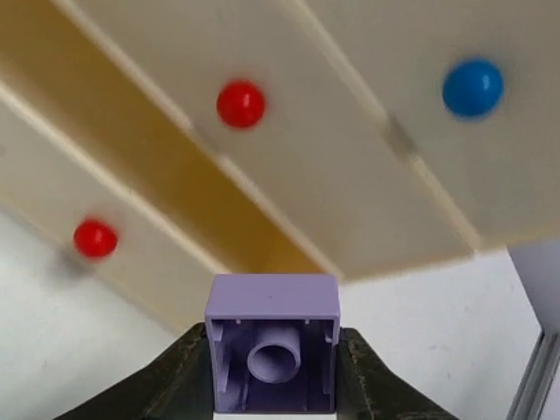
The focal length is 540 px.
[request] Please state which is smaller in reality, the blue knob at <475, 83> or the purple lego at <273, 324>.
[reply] the blue knob
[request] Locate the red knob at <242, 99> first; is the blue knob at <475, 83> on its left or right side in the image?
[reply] right
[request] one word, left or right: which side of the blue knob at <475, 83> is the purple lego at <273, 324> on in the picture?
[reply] left
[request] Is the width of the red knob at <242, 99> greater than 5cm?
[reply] no
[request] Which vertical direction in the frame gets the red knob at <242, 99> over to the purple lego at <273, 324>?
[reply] down
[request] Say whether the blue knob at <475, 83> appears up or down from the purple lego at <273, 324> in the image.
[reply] up
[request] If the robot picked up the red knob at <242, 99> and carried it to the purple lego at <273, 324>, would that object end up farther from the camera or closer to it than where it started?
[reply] closer
